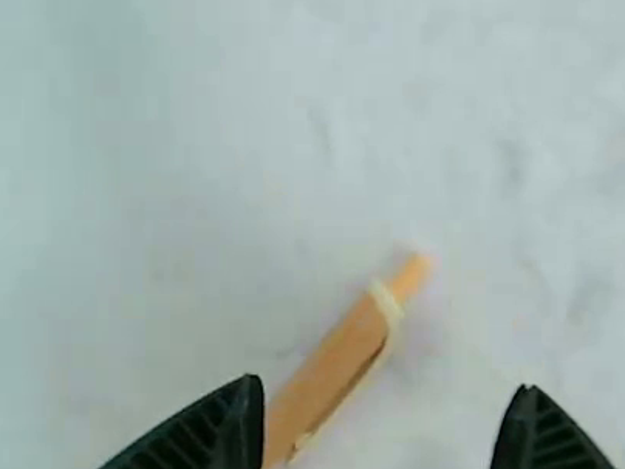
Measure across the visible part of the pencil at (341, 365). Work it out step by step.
Actual size ≈ 1.4 cm
Edge pixels: (318, 345), (360, 382)
Size in the image = √((360 − 318)² + (382 − 345)²) = 56 px
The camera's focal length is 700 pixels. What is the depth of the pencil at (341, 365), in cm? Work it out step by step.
Depth = focal length × actual size / size in the image = 700 × 1.4 / 56 = 17.5 cm
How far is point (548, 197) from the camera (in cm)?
15.8
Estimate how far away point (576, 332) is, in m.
0.157
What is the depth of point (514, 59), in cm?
15.9
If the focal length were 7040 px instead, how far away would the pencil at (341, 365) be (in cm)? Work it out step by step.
Depth = focal length × actual size / size in the image = 7040 × 1.4 / 56 = 176.0 cm
